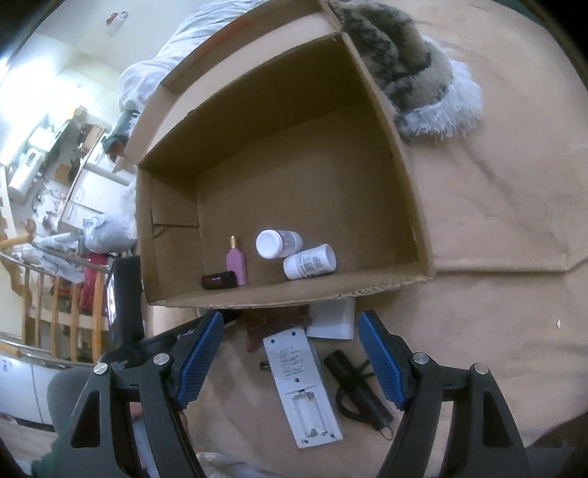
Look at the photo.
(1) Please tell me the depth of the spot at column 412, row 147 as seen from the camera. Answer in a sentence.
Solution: The distance from the camera to the spot at column 412, row 147 comes out to 0.201m.
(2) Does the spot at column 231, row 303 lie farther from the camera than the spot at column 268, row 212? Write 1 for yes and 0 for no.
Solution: 0
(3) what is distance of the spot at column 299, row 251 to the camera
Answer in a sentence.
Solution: The distance from the camera to the spot at column 299, row 251 is 0.234m.
